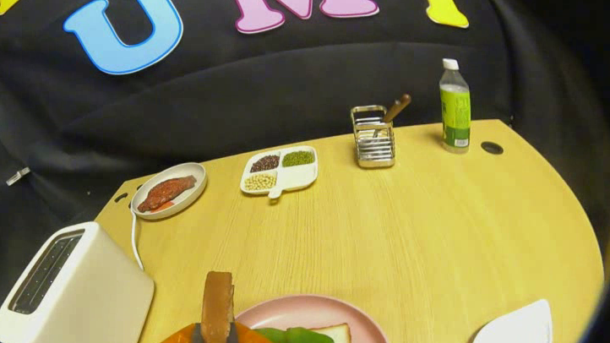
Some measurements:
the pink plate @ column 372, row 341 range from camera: 22 centimetres
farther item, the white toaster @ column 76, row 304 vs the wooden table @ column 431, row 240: The wooden table
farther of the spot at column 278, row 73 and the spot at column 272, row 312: The spot at column 278, row 73
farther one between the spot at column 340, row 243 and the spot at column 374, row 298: The spot at column 340, row 243
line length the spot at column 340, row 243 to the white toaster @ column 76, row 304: 33 centimetres
